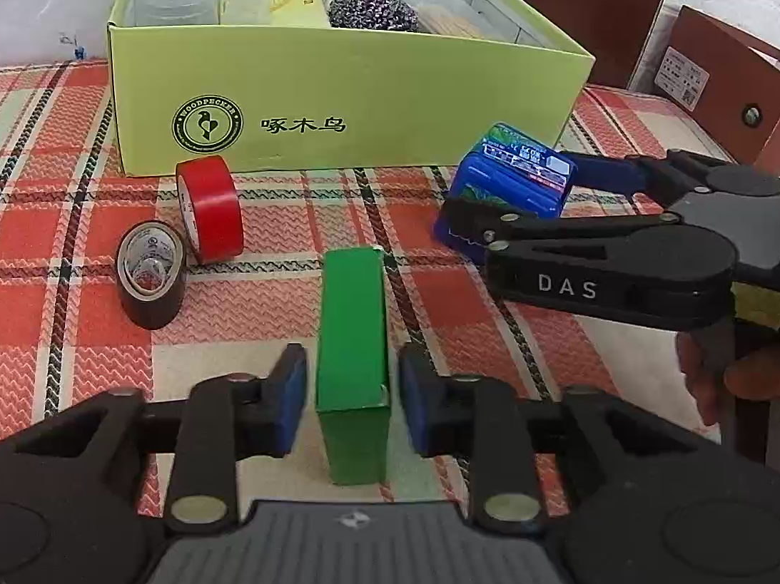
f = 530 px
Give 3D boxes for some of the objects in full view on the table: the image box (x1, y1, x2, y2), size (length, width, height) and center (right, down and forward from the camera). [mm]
1. black tape roll: [116, 220, 186, 330], [46, 29, 18], [-100, -4, 208] mm
2. red tape roll: [176, 155, 244, 264], [34, 21, 44], [-78, -30, 219] mm

